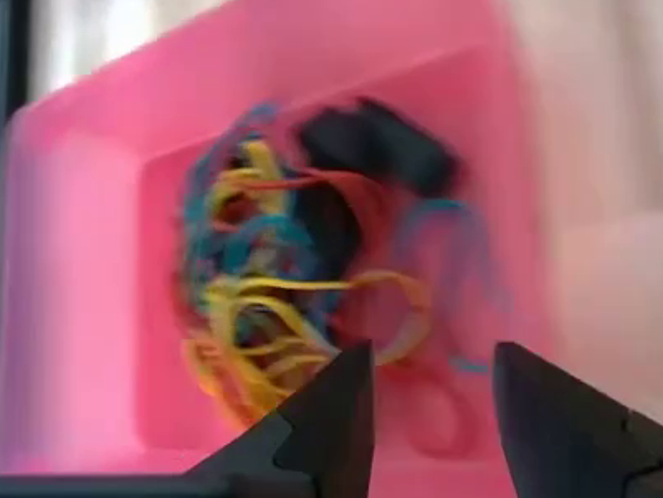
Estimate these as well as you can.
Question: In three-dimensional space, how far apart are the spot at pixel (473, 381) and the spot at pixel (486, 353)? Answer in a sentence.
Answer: The spot at pixel (486, 353) lies at a distance from the spot at pixel (473, 381) of about 1.2 centimeters.

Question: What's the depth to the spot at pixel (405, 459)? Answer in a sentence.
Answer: The distance from the camera to the spot at pixel (405, 459) is 20.8 centimeters.

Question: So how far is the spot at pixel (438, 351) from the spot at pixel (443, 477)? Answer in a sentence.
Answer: Between the spot at pixel (438, 351) and the spot at pixel (443, 477), the distance is 4.8 centimeters.

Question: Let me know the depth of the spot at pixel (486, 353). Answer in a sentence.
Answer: The spot at pixel (486, 353) appears at a camera distance of 19.6 centimeters.

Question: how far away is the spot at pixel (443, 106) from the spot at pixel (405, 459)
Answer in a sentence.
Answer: Measured point to point, the spot at pixel (405, 459) and the spot at pixel (443, 106) are 14.4 centimeters apart.

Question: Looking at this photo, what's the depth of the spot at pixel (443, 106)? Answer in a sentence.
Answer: Looking through the camera, the spot at pixel (443, 106) is about 22.1 centimeters away.

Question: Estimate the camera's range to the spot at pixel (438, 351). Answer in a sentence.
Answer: The spot at pixel (438, 351) lies at roughly 20.5 centimeters from the camera.

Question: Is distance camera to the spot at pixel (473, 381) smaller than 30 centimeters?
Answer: yes

